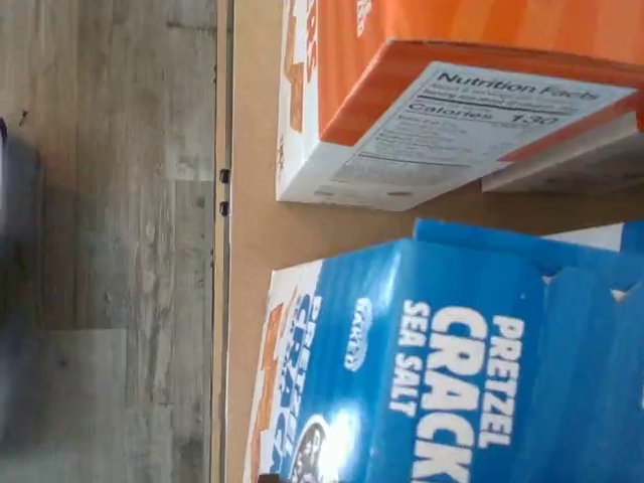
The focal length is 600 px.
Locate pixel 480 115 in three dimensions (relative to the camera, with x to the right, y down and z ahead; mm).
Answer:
(40, -37, 162)

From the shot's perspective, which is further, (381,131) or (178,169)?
(178,169)

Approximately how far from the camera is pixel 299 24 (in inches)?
9.59

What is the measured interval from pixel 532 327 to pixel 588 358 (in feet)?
0.043

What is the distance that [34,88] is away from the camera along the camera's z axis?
100.0 centimetres

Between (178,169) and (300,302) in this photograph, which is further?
(178,169)

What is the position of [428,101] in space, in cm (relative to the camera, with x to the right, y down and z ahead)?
(2.5, -3.8, 15.4)

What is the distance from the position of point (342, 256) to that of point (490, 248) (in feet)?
0.183

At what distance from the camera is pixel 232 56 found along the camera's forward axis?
1.112ft

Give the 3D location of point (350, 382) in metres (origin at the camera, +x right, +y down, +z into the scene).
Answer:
(0.004, 0.029, 0.133)

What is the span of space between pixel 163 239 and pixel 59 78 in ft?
1.027

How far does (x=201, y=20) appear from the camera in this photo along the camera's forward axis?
106.2cm

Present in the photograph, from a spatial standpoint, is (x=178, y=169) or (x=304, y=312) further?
(x=178, y=169)

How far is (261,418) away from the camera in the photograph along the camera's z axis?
25.6 centimetres

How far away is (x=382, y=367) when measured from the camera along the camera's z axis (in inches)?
4.55

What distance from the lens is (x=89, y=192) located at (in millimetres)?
1003

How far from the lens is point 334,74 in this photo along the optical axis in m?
0.173

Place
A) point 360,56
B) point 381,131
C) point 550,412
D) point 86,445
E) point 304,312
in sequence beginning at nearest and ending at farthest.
point 550,412 → point 360,56 → point 381,131 → point 304,312 → point 86,445

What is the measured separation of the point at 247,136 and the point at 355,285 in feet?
0.658

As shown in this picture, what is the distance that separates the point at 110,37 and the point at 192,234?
1.178 ft

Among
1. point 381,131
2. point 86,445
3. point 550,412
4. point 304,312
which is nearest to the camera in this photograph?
point 550,412

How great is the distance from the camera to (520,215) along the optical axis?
13.65 inches

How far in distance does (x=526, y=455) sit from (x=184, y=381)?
0.954m
